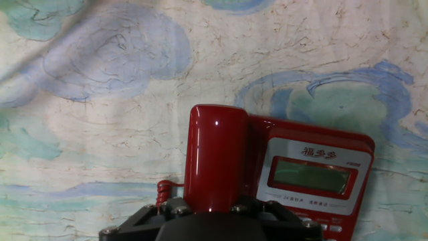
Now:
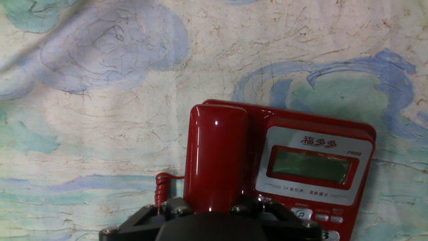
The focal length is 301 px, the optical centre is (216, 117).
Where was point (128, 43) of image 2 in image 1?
[130, 52]
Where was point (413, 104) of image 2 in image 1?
[411, 114]
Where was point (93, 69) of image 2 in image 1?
[95, 77]
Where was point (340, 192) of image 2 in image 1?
[339, 202]
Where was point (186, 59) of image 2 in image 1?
[187, 68]
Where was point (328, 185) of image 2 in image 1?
[327, 195]
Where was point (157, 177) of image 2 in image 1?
[158, 185]
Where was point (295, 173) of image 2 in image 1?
[294, 183]
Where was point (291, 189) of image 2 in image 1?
[291, 198]
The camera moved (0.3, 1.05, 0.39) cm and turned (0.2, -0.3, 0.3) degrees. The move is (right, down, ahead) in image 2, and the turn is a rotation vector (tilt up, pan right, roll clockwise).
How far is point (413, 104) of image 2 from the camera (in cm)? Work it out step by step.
Same point in image 1: (411, 114)
Lens distortion: small
Corrected for the turn = (411, 114) rotated by (-0.2, 0.3, -0.3) degrees = (413, 114)
Parallax in y = 114 - 104 = 10 px
Pixels from centre = 114 - 117 = -3 px
Depth = (focal length * move down - pixels from centre * move ahead) / parallax = (301 * 1.05 - (-3) * 0.39) / 10 = (316.05 - (-1.17)) / 10 = 317.22 / 10 = 31.7 cm
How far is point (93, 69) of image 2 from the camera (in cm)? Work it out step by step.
Same point in image 1: (95, 77)
Lens distortion: small
Corrected for the turn = (95, 77) rotated by (-0.2, 0.3, -0.3) degrees = (97, 79)
Parallax in y = 79 - 69 = 10 px
Pixels from centre = 79 - 117 = -38 px
Depth = (focal length * move down - pixels from centre * move ahead) / parallax = (301 * 1.05 - (-38) * 0.39) / 10 = (316.05 - (-14.82)) / 10 = 330.87 / 10 = 33.1 cm
